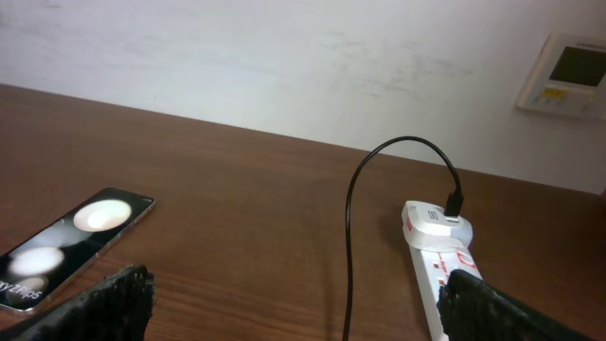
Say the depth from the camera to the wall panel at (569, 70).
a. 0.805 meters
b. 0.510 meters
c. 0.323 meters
b. 0.510 meters
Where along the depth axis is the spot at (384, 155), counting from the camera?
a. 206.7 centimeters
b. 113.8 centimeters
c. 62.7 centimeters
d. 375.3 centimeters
c. 62.7 centimeters
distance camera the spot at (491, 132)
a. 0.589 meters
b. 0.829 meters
a. 0.589 meters
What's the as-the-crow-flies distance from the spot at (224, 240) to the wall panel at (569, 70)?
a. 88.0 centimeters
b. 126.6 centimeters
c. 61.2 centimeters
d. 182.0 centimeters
c. 61.2 centimeters
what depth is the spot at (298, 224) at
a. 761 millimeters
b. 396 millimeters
b. 396 millimeters
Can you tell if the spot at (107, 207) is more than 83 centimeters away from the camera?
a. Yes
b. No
b. No
